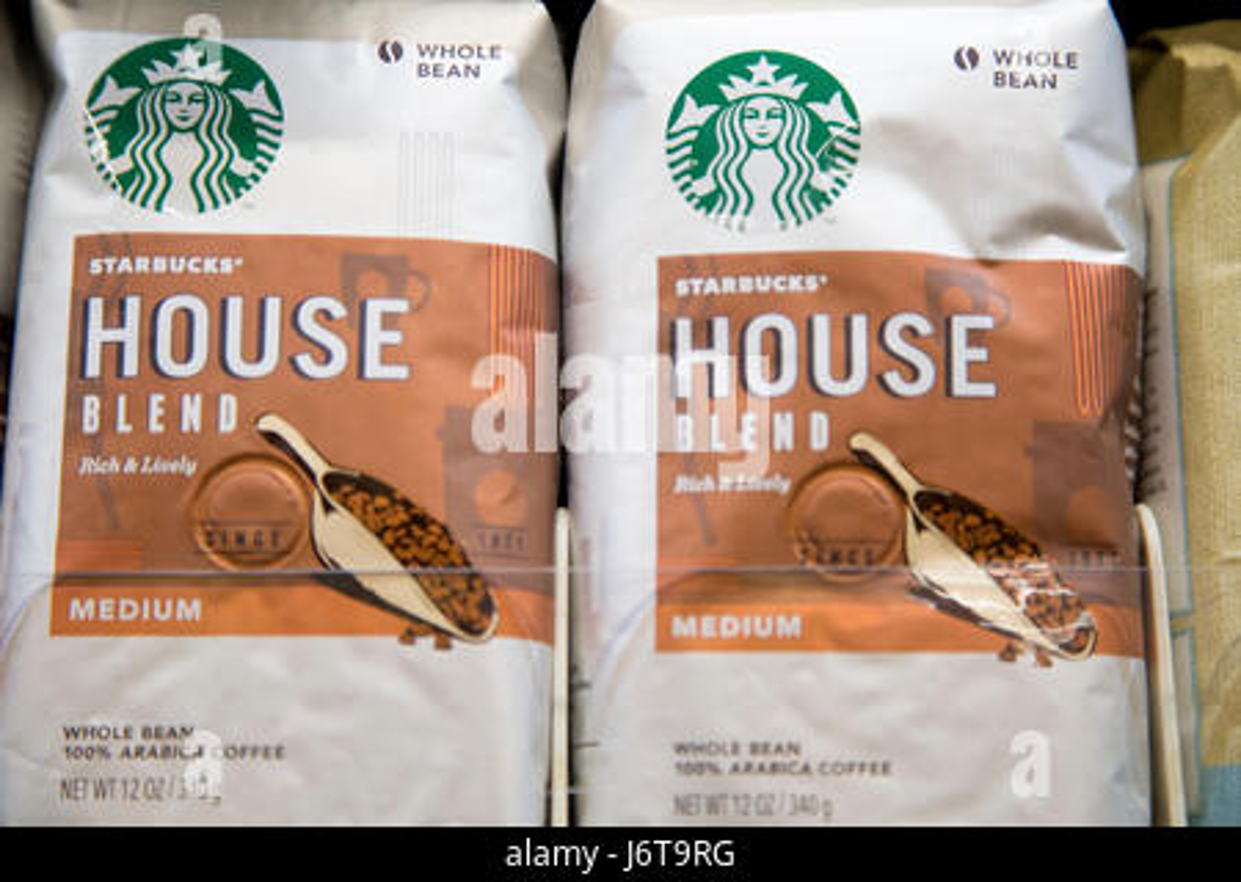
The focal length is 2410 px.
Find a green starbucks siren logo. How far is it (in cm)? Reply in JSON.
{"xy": [183, 125], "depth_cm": 40.5}
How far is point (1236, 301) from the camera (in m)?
0.410
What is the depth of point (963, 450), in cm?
39.1
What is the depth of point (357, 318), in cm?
39.6
